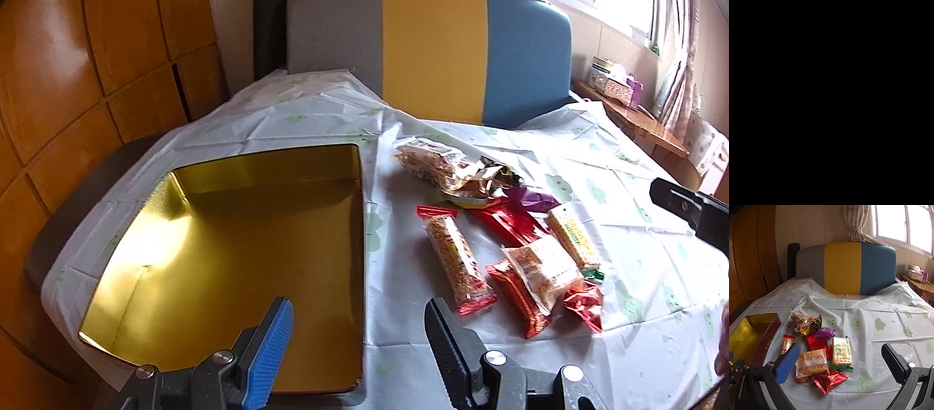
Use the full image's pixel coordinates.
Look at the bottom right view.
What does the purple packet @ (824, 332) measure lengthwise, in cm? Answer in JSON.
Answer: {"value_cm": 5.2}
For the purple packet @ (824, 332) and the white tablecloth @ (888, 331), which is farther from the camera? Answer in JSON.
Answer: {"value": "white tablecloth"}
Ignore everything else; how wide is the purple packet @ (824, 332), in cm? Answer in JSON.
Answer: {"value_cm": 3.4}
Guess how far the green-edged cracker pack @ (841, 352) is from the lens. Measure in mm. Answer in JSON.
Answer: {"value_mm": 248}
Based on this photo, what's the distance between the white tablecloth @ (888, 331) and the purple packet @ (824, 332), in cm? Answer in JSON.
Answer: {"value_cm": 23.4}
